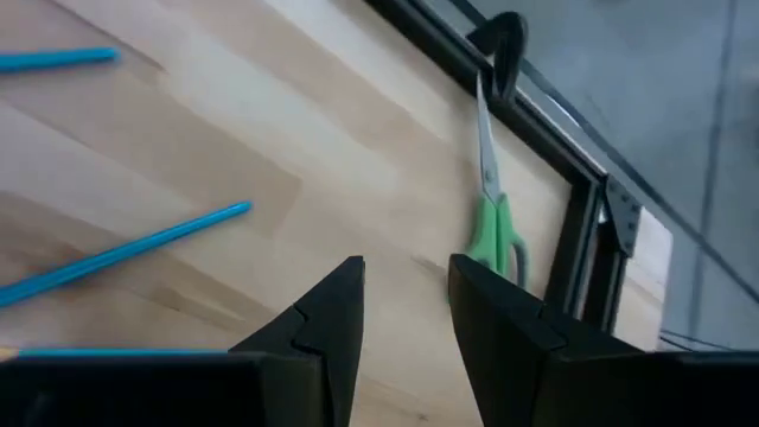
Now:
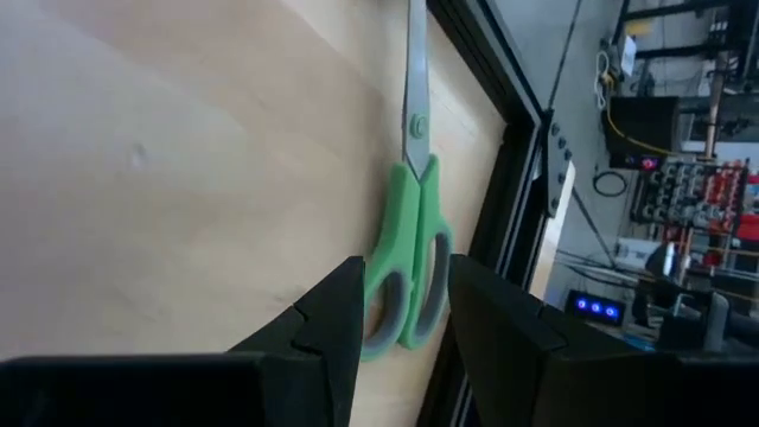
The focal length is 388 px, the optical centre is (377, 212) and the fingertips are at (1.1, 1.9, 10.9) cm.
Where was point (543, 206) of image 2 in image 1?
[615, 245]
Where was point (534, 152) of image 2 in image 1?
[595, 202]
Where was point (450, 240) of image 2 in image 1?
[525, 250]
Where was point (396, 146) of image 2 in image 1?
[480, 188]
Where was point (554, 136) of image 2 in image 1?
[614, 192]
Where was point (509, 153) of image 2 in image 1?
[575, 204]
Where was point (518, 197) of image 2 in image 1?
[585, 232]
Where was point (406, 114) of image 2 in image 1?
[482, 169]
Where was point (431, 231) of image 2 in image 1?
[507, 238]
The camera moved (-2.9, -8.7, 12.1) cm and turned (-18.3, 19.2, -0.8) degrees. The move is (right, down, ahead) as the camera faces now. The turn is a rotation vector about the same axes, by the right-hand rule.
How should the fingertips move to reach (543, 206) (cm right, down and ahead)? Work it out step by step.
Match in image 1: (615, 245)
Lens distortion: small
Corrected for the turn = (615, 245) rotated by (18.3, -19.2, 0.8) degrees = (465, 124)
Parallax in y = 124 − 206 = -82 px
Pixels from centre = 124 − 212 = -88 px
Depth = (focal length × move down − pixels from centre × move ahead) ÷ parallax = (388 × (-8.7) − (-88) × 12.1) ÷ (-82) = (-3375.6 − (-1064.8)) ÷ (-82) = -2310.8 ÷ (-82) = 28.2 cm
Right of the camera = (x − centre x) × depth ÷ focal length = (543 − 377) × 28.2 ÷ 388 = 12.1 cm
Down from the camera = (y − centre y) × depth ÷ focal length = (206 − 212) × 28.2 ÷ 388 = -0.4 cm
Offset = (right, down, depth) − fingertips = (12.1, -0.4, 28.2) − (1.1, 1.9, 10.9) = (11.0, -2.3, 17.3) cm
Between the fingers? no
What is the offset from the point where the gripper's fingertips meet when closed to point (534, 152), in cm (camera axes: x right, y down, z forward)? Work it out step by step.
Match in image 1: (595, 202)
Lens distortion: small
Corrected for the turn = (595, 202) rotated by (18.3, -19.2, 0.8) degrees = (454, 83)
Parallax in x = 454 − 534 = -80 px
Pixels from centre = 454 − 377 = 77 px
Depth = (focal length × move right − pixels from centre × move ahead) ÷ parallax = (388 × (-2.9) − 77 × 12.1) ÷ (-80) = (-1125.2 − 931.7) ÷ (-80) = -2056.9 ÷ (-80) = 25.7 cm
Right of the camera = (x − centre x) × depth ÷ focal length = (534 − 377) × 25.7 ÷ 388 = 10.4 cm
Down from the camera = (y − centre y) × depth ÷ focal length = (152 − 212) × 25.7 ÷ 388 = -4.0 cm
Offset = (right, down, depth) − fingertips = (10.4, -4.0, 25.7) − (1.1, 1.9, 10.9) = (9.3, -5.9, 14.8) cm
Between the fingers? no
